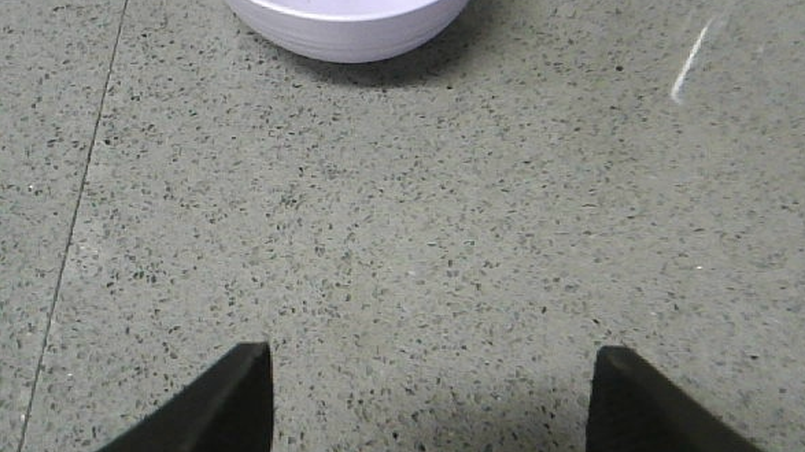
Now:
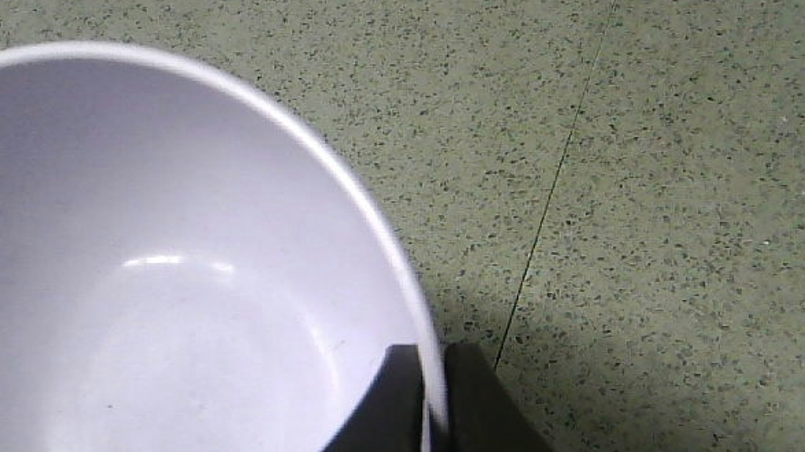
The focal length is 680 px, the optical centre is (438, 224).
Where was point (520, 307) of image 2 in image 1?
[107, 118]
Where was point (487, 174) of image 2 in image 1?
[55, 13]
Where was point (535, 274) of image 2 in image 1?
[118, 87]
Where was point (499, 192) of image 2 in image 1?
[71, 25]
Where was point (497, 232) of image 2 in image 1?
[73, 60]
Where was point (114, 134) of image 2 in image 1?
out of view
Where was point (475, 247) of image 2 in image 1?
[51, 77]
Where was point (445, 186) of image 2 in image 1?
[10, 32]
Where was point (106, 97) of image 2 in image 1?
out of view
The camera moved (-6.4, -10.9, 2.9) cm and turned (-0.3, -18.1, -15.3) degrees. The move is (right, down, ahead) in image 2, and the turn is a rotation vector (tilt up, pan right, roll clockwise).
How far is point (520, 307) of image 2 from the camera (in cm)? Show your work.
In image 1: (107, 118)
Lens distortion: small
Without the rotation = (107, 118) rotated by (0.3, 18.1, 15.3) degrees = (377, 74)
Shift in y = 74 − 307 = -233 px
Pixels from centre = 74 − 224 = -150 px
Depth = (focal length × move down − pixels from centre × move ahead) / shift = (680 × (-10.9) − (-150) × 2.9) / (-233) = (-7412 − (-435)) / (-233) = -6977 / (-233) = 29.9 cm
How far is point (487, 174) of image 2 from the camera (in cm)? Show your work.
In image 1: (55, 13)
Lens distortion: small
Without the rotation = (55, 13) rotated by (0.3, 18.1, 15.3) degrees = (360, -27)
Shift in y = -27 − 174 = -201 px
Pixels from centre = -27 − 224 = -251 px
Depth = (focal length × move down − pixels from centre × move ahead) / shift = (680 × (-10.9) − (-251) × 2.9) / (-201) = (-7412 − (-727.9)) / (-201) = -6684.1 / (-201) = 33.3 cm
